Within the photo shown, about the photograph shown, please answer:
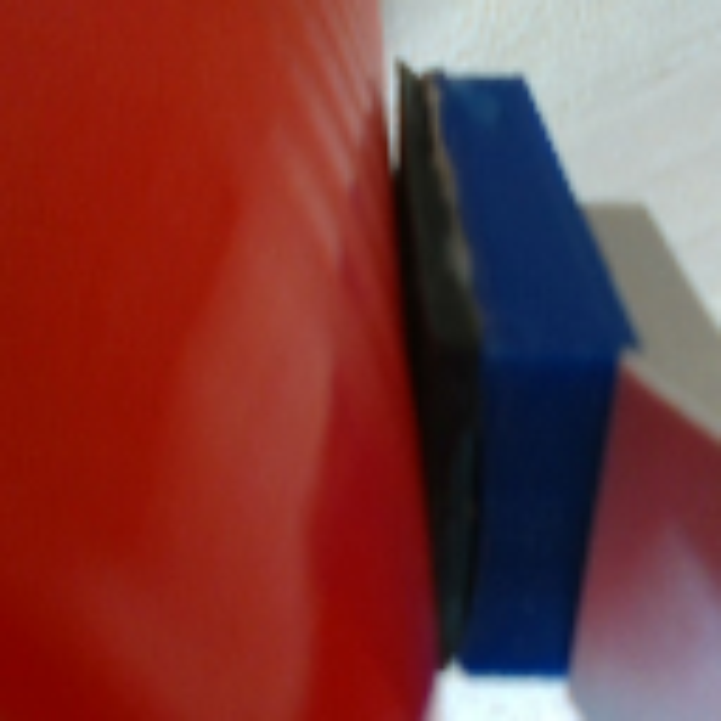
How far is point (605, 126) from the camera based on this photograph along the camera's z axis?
112mm

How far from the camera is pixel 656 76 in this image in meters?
0.109

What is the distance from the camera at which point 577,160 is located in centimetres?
11.4

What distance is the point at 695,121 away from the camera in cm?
11.2

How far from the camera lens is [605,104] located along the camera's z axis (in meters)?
0.111

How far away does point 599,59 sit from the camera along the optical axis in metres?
0.107

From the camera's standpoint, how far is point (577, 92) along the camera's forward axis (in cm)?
11.0

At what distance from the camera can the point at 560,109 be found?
0.111m

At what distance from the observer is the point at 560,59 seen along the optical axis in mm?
107
